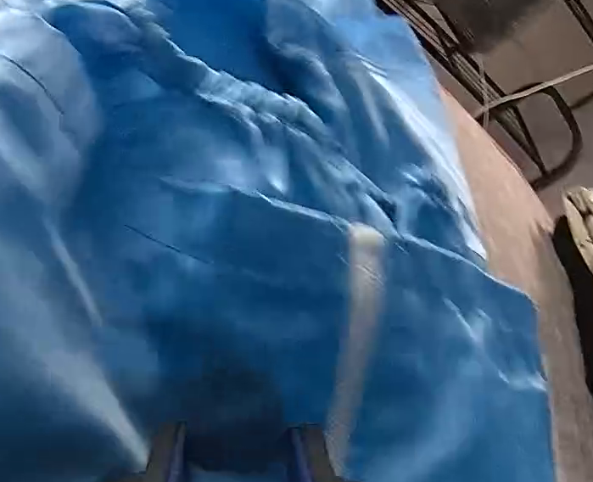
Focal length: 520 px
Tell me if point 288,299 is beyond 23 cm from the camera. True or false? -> False.
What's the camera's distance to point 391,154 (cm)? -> ~22.9 cm.
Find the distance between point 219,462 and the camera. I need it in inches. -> ~4.8 in.
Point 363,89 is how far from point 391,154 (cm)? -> ~3.1 cm.
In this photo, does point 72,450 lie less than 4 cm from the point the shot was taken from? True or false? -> False.
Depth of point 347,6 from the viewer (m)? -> ~0.337 m.
